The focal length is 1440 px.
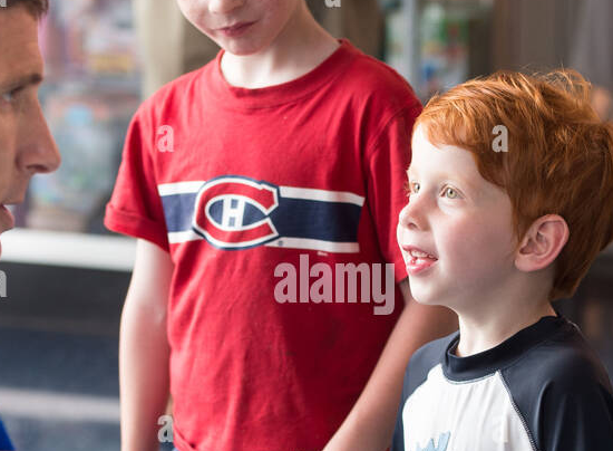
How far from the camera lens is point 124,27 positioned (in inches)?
184

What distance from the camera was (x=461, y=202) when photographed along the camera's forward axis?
4.57 ft

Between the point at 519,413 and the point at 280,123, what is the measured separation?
49 centimetres

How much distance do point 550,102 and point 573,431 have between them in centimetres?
33

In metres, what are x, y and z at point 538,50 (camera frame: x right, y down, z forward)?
(0.75, -0.56, 4.69)

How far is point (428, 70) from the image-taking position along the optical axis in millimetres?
4710

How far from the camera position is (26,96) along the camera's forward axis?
123 cm

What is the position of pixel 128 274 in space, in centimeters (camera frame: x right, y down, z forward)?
(-57, 16, 463)

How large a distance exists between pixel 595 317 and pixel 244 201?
288cm

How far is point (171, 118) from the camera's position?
1.76 m

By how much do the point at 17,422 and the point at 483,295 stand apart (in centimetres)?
242

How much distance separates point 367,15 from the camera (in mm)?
3302

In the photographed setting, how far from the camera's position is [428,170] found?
1417 mm

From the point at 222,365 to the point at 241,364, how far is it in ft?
0.09

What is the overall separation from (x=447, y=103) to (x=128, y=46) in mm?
3361

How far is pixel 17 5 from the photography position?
122 centimetres

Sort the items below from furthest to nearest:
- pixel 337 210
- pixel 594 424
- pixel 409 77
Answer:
pixel 409 77, pixel 337 210, pixel 594 424

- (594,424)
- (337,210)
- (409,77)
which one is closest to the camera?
(594,424)

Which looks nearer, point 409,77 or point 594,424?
point 594,424

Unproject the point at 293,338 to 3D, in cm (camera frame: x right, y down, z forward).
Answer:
(-1, 13, 165)

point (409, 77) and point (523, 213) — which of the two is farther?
point (409, 77)

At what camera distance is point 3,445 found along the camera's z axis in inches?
40.0

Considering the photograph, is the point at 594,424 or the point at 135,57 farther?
the point at 135,57
